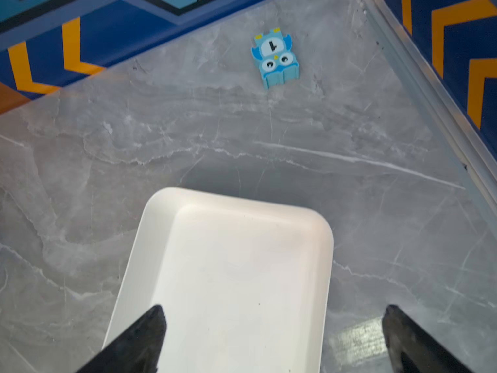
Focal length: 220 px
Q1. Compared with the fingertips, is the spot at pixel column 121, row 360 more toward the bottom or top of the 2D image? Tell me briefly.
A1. The spot at pixel column 121, row 360 is closer to the bottom edge than the fingertips.

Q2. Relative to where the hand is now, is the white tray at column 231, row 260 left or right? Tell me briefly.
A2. My answer: left.

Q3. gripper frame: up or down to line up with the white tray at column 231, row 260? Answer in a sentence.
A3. Move down.

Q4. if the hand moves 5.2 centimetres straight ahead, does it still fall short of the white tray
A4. Yes

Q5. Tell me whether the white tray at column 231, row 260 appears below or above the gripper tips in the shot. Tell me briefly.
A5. The white tray at column 231, row 260 appears above the gripper tips in the shot.

